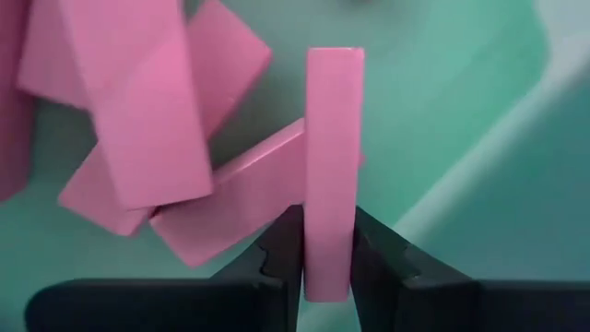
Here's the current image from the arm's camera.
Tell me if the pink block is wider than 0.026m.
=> no
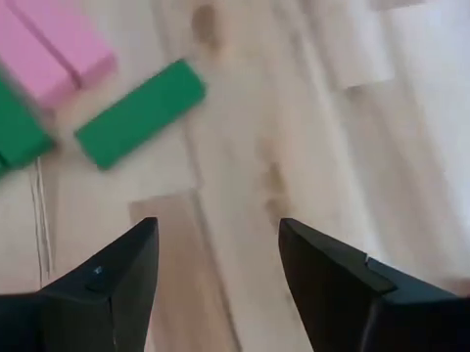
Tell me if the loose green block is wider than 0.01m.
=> yes
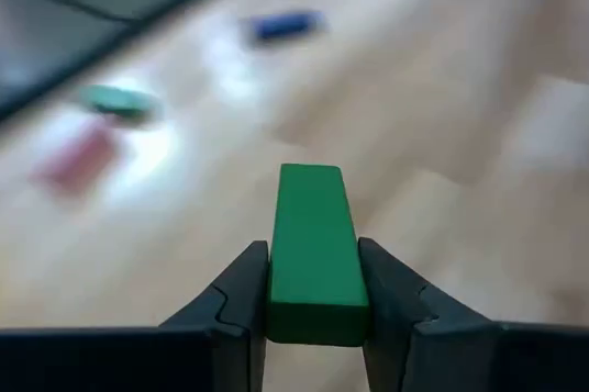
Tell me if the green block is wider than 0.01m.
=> yes
